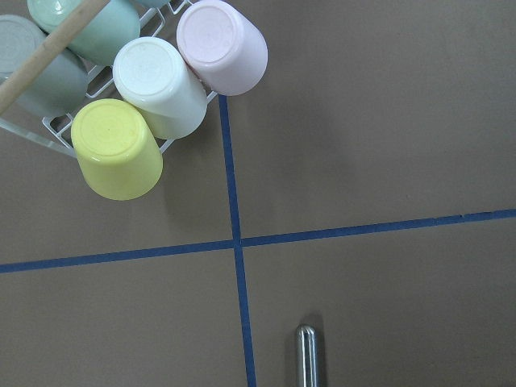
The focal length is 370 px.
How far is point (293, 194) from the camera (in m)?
0.443
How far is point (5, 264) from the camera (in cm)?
43.8
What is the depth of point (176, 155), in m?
0.449
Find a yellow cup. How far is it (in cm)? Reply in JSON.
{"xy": [118, 156], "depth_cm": 29.5}
